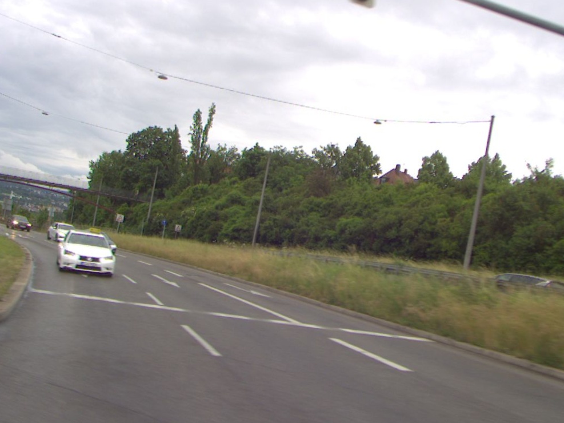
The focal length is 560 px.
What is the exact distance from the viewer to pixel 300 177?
79.5 metres

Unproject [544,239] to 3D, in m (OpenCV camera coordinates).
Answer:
(16.08, 1.64, 34.30)

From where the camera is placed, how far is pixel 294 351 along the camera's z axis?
10043mm

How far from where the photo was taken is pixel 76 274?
19.2m

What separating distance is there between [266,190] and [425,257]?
124ft

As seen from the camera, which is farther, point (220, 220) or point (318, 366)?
point (220, 220)

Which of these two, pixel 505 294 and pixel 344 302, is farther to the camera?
pixel 344 302

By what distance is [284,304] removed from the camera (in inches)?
755

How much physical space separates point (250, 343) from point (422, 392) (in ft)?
11.6

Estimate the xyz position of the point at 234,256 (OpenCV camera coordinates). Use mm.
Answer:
(-2831, 2612, 33594)

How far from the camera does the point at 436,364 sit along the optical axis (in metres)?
10.5

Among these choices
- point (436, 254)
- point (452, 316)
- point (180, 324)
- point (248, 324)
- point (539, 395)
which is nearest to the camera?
point (539, 395)

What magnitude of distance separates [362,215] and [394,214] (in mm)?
8478

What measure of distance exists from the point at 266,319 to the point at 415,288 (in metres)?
5.34

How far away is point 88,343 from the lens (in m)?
8.47

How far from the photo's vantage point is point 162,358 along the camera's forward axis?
8.07m

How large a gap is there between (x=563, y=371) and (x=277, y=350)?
5.53 metres

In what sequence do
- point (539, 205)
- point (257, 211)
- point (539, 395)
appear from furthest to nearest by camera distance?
point (257, 211)
point (539, 205)
point (539, 395)

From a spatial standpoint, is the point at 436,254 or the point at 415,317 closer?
the point at 415,317

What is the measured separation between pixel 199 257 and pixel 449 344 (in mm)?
24473

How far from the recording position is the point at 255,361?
8.78m

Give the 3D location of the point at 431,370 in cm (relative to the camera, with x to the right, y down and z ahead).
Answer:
(267, 272, 975)

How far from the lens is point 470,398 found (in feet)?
25.8
